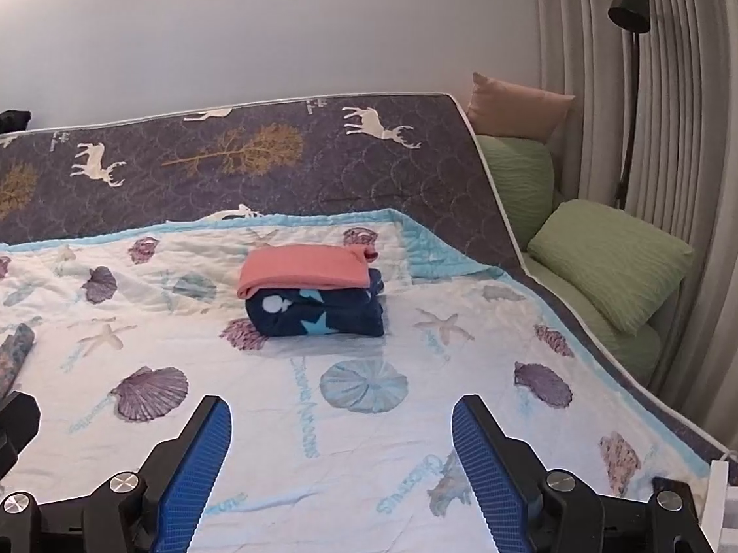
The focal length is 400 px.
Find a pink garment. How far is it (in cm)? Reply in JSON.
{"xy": [272, 267], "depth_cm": 60.5}
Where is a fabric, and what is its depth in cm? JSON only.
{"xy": [621, 261], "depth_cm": 84.9}
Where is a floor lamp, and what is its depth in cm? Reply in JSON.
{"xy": [628, 10], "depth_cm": 64.1}
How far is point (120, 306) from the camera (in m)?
0.83
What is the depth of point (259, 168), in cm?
115.4
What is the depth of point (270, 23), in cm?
118.0
